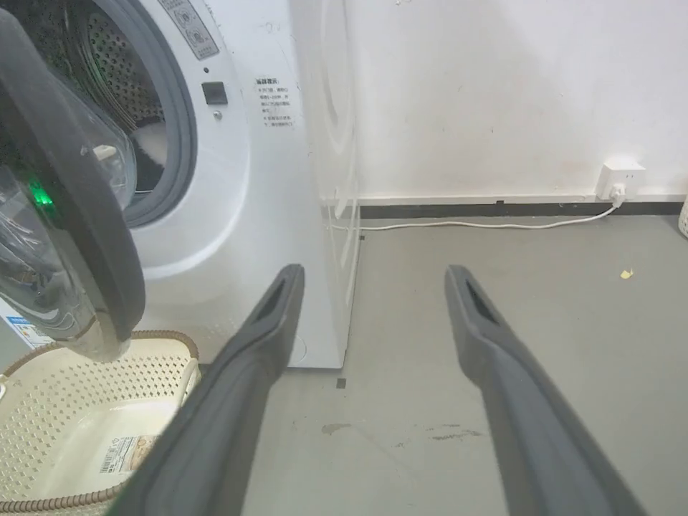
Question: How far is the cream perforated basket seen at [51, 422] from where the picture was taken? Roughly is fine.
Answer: Estimated at 57 centimetres.

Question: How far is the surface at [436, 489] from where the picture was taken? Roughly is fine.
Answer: Estimated at 48 centimetres.

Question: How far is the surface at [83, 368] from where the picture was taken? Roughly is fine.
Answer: Estimated at 58 centimetres.

